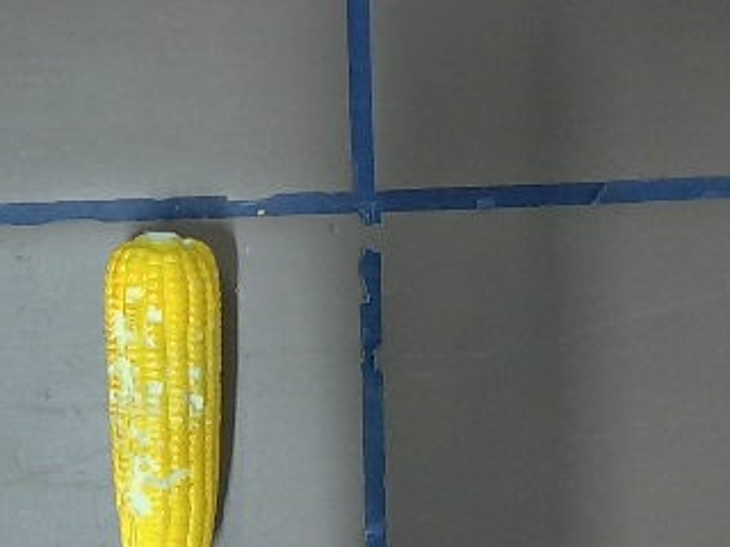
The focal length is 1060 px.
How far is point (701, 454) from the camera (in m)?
0.488
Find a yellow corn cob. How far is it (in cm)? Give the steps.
Position in the image: (165, 306)
Opposite edges: (112, 435), (220, 435)
Apparent size = 220 - 112 = 108 px
Actual size ≈ 4.6 cm
Depth = focal length × actual size / apparent size = 1060 × 4.6 / 108 = 45.1 cm
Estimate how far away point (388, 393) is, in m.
0.488
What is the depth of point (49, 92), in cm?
47.2
